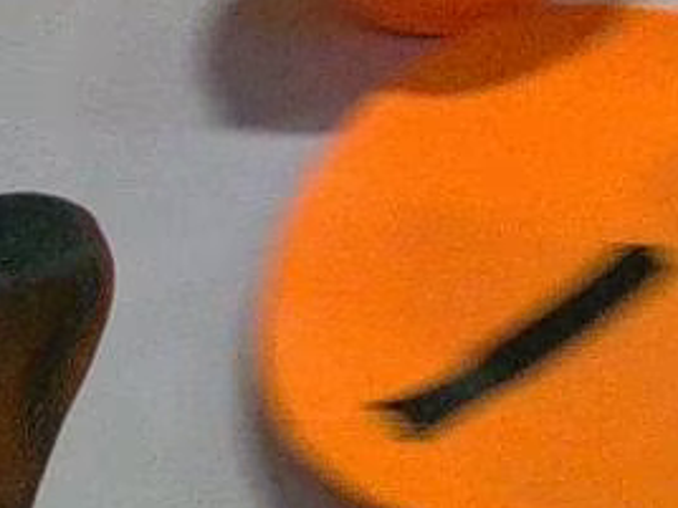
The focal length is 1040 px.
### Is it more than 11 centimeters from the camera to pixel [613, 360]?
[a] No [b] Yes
b

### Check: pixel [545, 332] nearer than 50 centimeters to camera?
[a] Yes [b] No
a

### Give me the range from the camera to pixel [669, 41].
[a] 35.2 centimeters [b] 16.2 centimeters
a

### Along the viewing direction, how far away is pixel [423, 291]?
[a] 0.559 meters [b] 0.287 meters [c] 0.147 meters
b

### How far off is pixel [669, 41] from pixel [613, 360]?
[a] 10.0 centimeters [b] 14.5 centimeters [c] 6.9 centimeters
b

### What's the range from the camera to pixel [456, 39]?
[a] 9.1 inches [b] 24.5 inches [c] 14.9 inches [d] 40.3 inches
c

